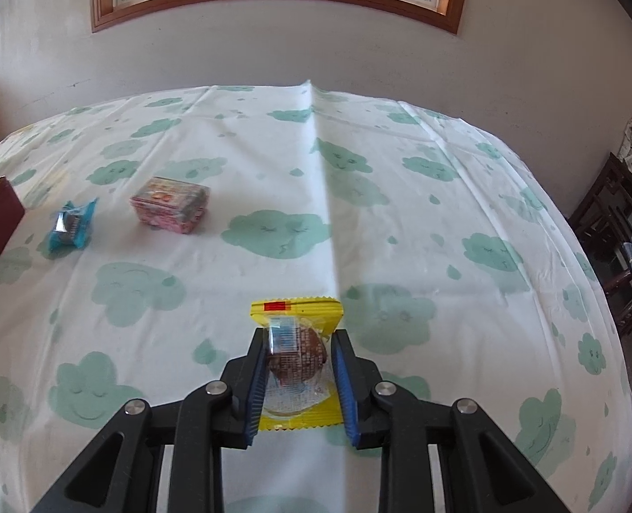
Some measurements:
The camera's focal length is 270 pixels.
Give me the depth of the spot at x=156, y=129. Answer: around 27.1 cm
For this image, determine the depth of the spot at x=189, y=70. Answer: around 84.1 cm
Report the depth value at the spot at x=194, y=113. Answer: around 30.2 cm
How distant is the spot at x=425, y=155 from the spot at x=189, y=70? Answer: around 105.9 cm
